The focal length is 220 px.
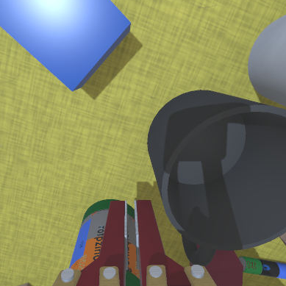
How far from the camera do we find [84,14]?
124mm

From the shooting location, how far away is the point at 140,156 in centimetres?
18.8

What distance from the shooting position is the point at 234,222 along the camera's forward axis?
146mm

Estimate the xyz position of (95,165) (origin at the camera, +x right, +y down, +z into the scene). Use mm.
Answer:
(-42, 20, 187)

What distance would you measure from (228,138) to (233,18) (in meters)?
0.086

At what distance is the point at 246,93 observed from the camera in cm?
17.9

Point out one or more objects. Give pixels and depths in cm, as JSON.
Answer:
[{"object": "block", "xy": [226, 273], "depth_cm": 18.8}, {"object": "battery", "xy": [266, 267], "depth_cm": 22.1}, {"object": "mug", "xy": [232, 170], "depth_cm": 19.0}]

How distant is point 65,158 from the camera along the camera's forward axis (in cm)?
18.3

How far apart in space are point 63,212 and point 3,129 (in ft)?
0.290

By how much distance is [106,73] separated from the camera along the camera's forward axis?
0.542 feet

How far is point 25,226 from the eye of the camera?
200 mm

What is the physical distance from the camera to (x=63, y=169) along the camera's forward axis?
185 millimetres

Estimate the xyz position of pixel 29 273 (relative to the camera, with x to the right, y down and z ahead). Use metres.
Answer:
(-0.116, 0.133, 0.217)
